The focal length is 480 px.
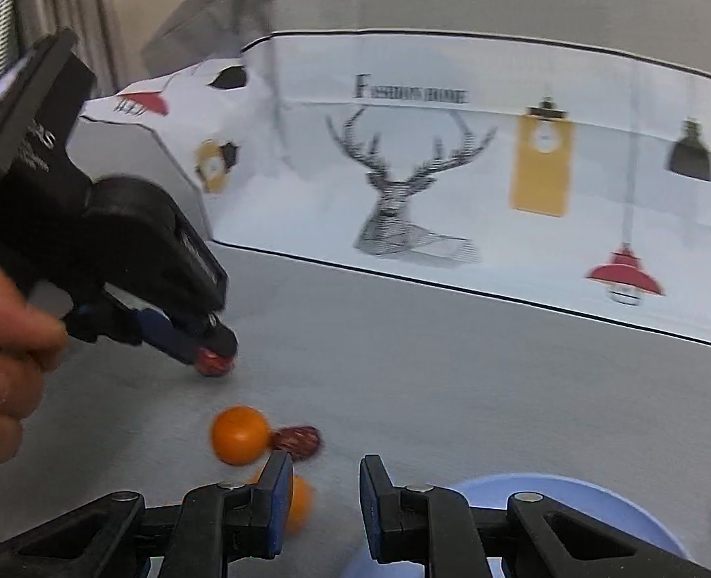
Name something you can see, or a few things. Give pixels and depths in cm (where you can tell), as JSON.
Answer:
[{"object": "dark red date", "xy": [297, 439]}, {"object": "deer", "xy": [397, 199], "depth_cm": 53.9}, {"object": "grey cloth", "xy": [463, 403], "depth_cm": 33.1}, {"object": "light blue plate", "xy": [595, 508]}]

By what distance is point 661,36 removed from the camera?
0.415 m

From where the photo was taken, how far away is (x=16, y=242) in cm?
16.2

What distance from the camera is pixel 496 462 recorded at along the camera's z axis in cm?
28.7

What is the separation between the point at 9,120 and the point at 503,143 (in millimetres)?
473

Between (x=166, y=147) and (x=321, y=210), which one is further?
(x=321, y=210)

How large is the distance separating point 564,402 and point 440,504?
27.1 cm

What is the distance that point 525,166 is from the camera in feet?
1.634

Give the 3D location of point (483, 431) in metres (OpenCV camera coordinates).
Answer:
(0.086, 0.092, 0.309)

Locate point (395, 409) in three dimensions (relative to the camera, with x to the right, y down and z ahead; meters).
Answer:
(0.028, 0.082, 0.330)

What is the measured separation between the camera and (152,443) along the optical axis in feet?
1.001

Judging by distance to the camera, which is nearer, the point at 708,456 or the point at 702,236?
the point at 708,456

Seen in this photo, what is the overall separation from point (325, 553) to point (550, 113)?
1.554 feet

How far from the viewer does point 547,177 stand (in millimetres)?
488

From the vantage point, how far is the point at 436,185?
0.529 metres

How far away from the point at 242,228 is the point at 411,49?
283mm

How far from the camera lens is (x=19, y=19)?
591 mm

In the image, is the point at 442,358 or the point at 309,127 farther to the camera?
the point at 309,127
